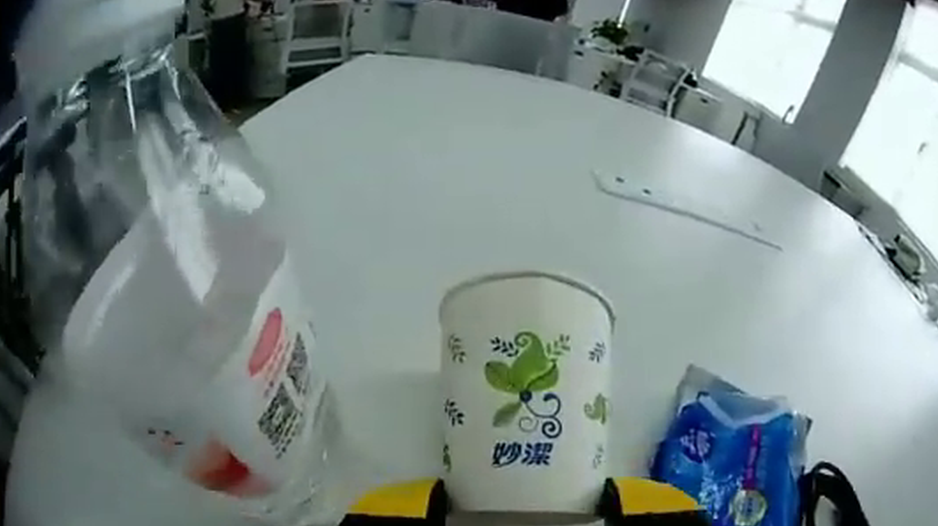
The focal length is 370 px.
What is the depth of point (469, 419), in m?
0.095
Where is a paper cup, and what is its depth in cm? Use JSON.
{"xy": [527, 334], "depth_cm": 9.6}
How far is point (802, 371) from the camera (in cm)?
25.4
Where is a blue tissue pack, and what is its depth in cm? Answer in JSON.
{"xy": [732, 449], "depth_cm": 15.1}
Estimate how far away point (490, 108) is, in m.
0.482
